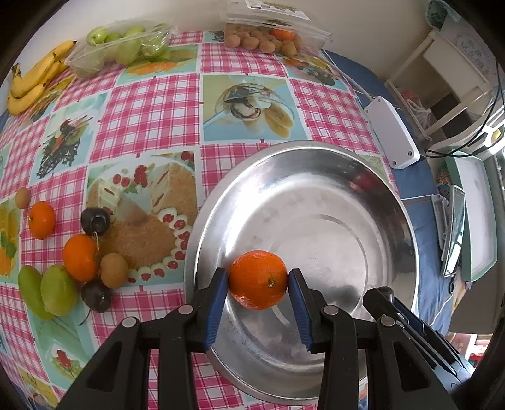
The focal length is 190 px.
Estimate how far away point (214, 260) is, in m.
0.136
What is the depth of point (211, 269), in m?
0.132
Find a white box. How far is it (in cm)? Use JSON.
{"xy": [393, 132], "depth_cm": 21.5}
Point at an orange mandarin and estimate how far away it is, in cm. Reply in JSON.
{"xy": [258, 279], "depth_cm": 11.3}
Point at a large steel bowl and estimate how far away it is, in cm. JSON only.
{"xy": [372, 176], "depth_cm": 17.5}
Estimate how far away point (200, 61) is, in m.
0.198
